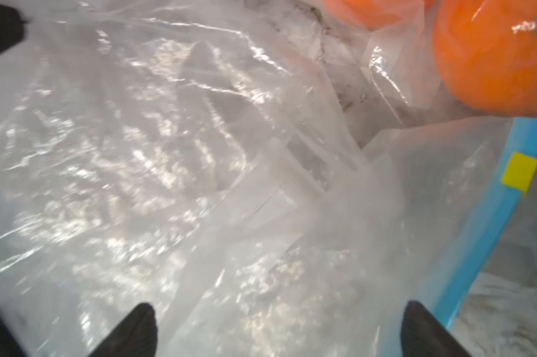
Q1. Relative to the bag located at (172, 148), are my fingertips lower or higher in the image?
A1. Lower.

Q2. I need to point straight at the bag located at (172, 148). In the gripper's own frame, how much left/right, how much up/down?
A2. Left by 82 millimeters; down by 31 millimeters.

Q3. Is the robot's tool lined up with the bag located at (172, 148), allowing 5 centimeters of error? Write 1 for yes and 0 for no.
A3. 0

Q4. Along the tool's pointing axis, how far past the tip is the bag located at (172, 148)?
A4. ~153 millimeters.

